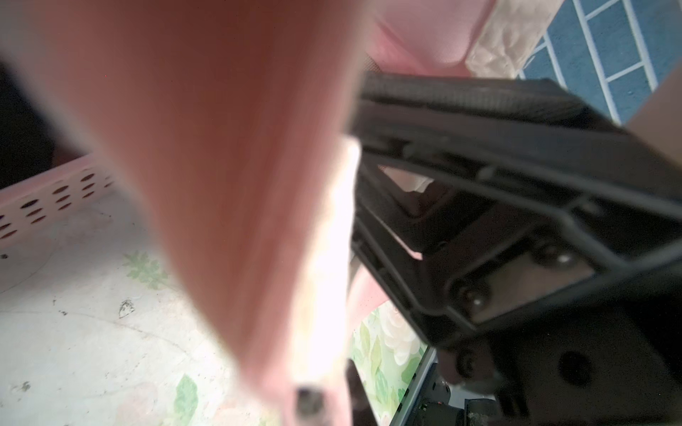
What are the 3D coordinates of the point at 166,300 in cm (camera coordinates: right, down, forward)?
(-14.4, 5.7, 20.6)

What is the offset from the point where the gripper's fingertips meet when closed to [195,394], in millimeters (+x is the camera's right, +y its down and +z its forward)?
(-119, 83, 110)

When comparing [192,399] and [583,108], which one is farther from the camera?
[192,399]

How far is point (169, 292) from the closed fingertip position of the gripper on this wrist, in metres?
0.183

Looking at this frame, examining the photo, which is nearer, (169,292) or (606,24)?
(169,292)

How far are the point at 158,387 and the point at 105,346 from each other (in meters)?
0.049

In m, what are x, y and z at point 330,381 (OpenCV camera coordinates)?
(-0.001, 0.047, 0.079)

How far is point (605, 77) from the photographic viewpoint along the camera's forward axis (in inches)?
14.32

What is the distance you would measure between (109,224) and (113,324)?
0.241 ft

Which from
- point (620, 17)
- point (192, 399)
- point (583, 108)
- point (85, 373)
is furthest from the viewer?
point (620, 17)

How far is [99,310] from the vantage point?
17.8 centimetres

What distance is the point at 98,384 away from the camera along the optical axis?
0.170m

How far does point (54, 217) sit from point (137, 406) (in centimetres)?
14.5

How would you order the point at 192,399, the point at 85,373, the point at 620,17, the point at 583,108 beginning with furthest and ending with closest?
the point at 620,17 > the point at 192,399 > the point at 85,373 > the point at 583,108

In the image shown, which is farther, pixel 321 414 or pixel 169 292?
pixel 169 292

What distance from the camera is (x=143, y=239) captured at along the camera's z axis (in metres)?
0.205

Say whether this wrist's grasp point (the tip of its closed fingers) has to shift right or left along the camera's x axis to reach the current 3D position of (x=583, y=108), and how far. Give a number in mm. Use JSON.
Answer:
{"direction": "right", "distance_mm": 60}

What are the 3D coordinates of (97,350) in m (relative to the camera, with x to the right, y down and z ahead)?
(-0.171, 0.083, 0.173)

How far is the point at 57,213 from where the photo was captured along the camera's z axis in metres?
0.171

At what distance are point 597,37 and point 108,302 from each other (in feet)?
2.204

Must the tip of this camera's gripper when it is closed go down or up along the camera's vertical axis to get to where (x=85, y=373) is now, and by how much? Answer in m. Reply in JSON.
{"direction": "down", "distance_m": 0.044}

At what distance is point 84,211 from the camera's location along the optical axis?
0.184 m

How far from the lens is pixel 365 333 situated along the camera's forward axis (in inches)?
13.98

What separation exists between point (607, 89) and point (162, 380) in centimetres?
66.2

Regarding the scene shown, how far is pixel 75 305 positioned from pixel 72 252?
3.6cm

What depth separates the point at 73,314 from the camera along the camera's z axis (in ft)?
0.555

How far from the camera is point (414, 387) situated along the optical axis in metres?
0.395
